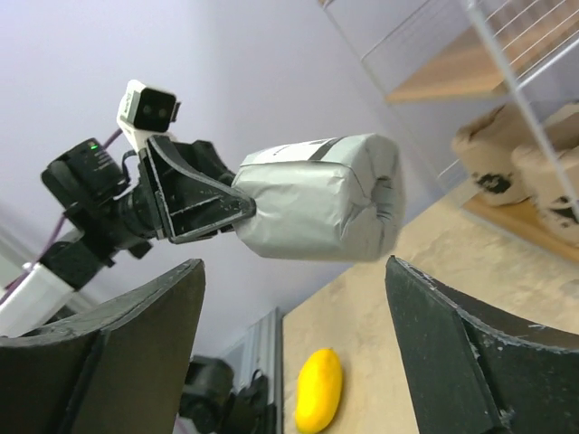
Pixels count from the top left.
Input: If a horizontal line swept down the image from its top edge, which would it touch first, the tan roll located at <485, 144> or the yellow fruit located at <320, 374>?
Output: the tan roll
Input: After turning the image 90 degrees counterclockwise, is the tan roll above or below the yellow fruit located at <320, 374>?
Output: above
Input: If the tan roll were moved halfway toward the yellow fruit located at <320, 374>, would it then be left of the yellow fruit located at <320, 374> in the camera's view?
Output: no
